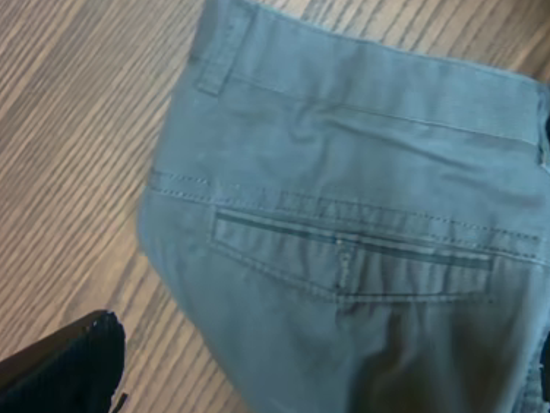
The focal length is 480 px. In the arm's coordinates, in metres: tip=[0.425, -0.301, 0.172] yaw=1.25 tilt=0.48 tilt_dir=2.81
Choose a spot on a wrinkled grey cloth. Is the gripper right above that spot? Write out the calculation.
Wrinkled grey cloth: at (379, 242)
Going straight down, the gripper lands at: (333, 236)
Error right in the picture ≈ 0.025 m
Error up in the picture ≈ -0.003 m
Picture right, in the arm's axes = (cos(yaw), sin(yaw)) = (cos(1.25), sin(1.25)) = (0.315, 0.949)
Picture up, in the arm's axes = (-sin(yaw), cos(yaw)) = (-0.949, 0.315)
Move = error right × picture right + error up × picture up = 0.025 × (0.315, 0.949) + (-0.003) × (-0.949, 0.315) = (0.011, 0.023) m
Target = tip + move = (0.425, -0.301) + (0.011, 0.023) = (0.436, -0.278) m
Distance to move = √(0.011² + 0.023²) = 0.025 m
Lined up (within 0.02 m)? 0.025 ≥ 0.02, so no
